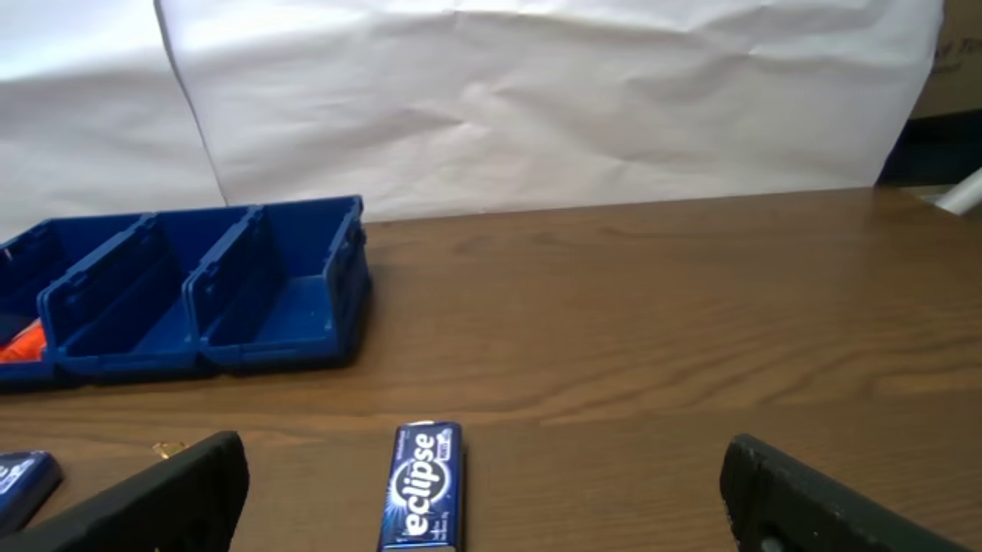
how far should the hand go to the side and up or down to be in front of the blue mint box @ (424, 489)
3.5 cm to the left, then 14.3 cm down
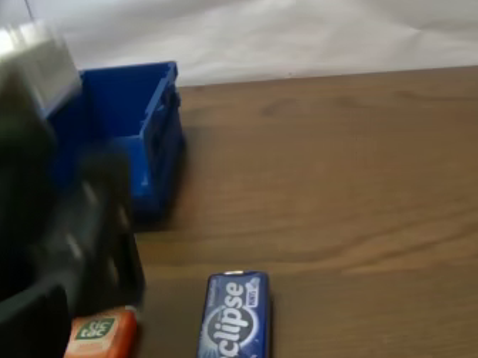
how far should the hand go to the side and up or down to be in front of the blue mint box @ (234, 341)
3.5 cm to the left, then 14.4 cm down
